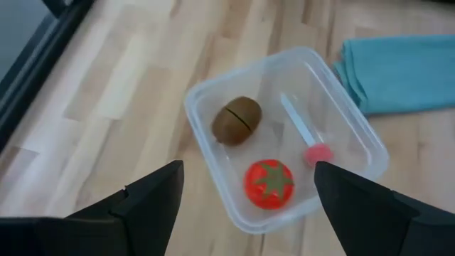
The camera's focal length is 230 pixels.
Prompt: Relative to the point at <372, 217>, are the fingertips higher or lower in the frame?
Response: Higher.

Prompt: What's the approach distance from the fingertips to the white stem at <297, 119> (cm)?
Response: 20.2 cm.

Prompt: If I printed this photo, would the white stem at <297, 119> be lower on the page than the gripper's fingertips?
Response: No.

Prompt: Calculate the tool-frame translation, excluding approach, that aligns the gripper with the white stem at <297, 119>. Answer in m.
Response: 0.081 m right, then 0.036 m down.

